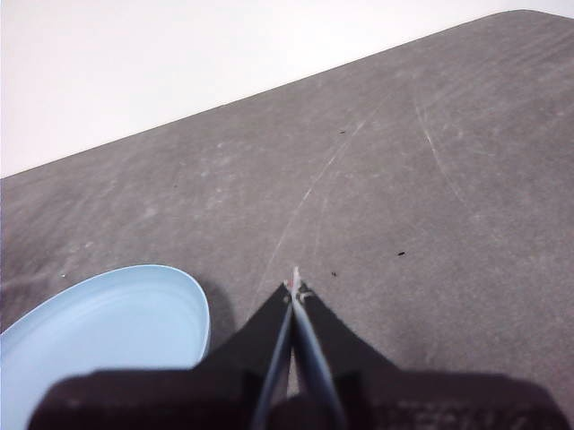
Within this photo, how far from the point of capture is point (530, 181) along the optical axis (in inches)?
12.82

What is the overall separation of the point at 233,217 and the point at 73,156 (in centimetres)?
50.9

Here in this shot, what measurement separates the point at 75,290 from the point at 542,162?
1.340 ft

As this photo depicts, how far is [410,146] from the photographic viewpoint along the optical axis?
0.428 m

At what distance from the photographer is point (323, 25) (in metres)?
0.693

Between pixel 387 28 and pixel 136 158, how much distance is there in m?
0.477

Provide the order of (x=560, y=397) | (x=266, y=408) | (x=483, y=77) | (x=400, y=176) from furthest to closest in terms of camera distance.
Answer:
(x=483, y=77)
(x=400, y=176)
(x=560, y=397)
(x=266, y=408)

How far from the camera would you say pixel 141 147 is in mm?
690

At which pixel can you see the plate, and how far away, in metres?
(100, 332), 0.322 metres

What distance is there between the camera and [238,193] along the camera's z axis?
0.455 m

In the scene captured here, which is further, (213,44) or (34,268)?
(213,44)

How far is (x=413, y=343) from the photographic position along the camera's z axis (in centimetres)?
24.1

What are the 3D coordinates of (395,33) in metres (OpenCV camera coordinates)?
(0.178, -0.316, 0.711)

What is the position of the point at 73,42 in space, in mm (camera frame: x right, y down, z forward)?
(-369, -288, 680)

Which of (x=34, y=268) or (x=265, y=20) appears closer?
(x=34, y=268)

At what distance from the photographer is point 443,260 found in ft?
0.938

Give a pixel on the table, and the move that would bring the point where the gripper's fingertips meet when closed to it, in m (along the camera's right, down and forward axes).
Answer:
[404,179], offset (0.104, -0.058, 0.247)

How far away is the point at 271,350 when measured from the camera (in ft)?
0.283

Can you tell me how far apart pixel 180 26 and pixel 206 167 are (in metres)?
0.295
